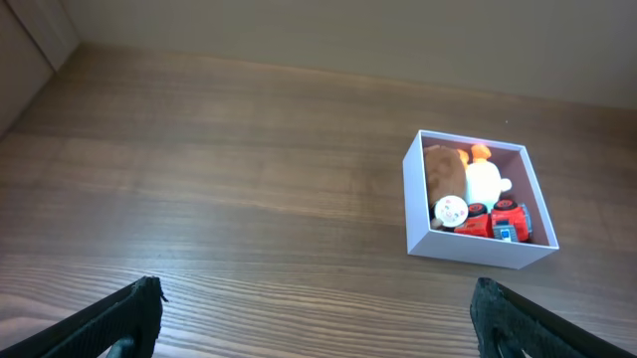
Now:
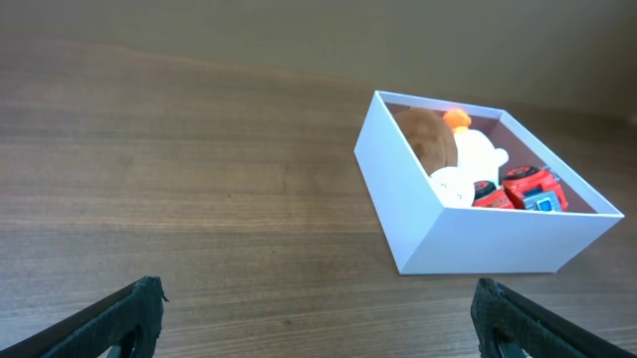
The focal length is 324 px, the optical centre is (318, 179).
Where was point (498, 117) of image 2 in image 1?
[518, 150]
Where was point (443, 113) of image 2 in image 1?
[470, 146]
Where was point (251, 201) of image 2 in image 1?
[328, 197]
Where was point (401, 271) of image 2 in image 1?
[409, 253]
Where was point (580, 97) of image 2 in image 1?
out of view
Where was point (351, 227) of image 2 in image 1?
[386, 220]
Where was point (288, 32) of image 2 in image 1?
[370, 49]
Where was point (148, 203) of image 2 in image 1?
[274, 194]
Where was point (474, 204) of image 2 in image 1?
[465, 221]
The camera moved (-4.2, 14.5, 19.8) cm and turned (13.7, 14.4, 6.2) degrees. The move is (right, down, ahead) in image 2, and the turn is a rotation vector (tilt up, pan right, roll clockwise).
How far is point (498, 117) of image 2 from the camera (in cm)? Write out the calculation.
Same point in image 1: (518, 150)
Lens distortion: small
Corrected for the turn = (518, 150) rotated by (-13.7, -14.4, -6.2) degrees = (419, 212)
Shift in y = 212 − 117 = 95 px
Pixels from centre = 212 − 179 = 33 px
Depth = (focal length × move down − pixels from centre × move ahead) ÷ shift = (324 × 14.5 − 33 × 19.8) ÷ 95 = (4698 − 653.4) ÷ 95 = 4044.6 ÷ 95 = 42.6 cm
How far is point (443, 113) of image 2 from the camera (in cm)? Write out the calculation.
Same point in image 1: (470, 146)
Lens distortion: small
Corrected for the turn = (470, 146) rotated by (-13.7, -14.4, -6.2) degrees = (379, 213)
Shift in y = 213 − 113 = 100 px
Pixels from centre = 213 − 179 = 34 px
Depth = (focal length × move down − pixels from centre × move ahead) ÷ shift = (324 × 14.5 − 34 × 19.8) ÷ 100 = (4698 − 673.2) ÷ 100 = 4024.8 ÷ 100 = 40.2 cm
